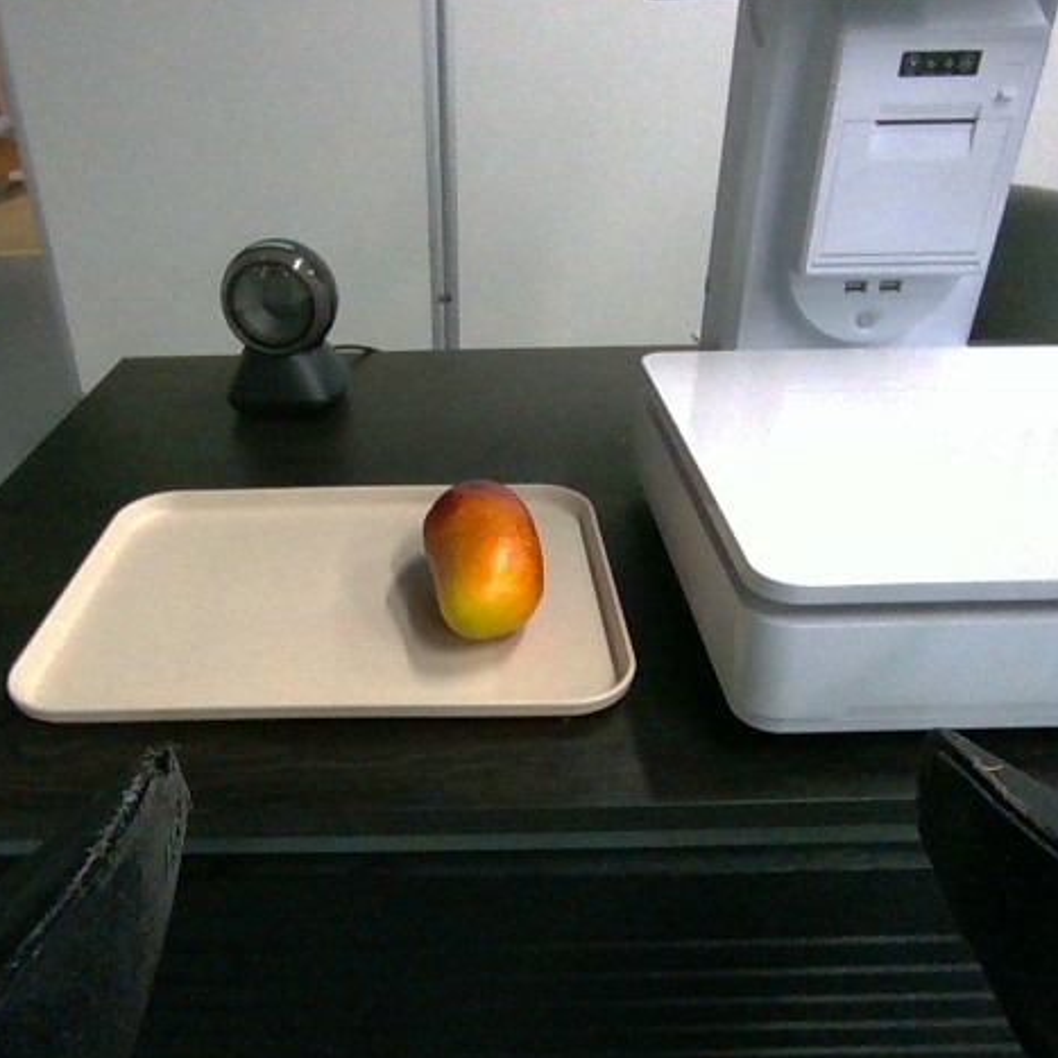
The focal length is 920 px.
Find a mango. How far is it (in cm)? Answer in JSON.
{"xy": [481, 560], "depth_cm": 44.8}
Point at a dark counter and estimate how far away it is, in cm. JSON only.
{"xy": [60, 773], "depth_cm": 40.1}
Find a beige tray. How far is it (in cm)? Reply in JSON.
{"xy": [220, 608], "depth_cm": 50.3}
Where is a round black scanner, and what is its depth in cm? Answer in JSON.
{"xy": [282, 322], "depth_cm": 72.7}
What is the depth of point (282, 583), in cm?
52.5
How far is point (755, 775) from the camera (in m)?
0.39
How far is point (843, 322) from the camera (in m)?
0.65
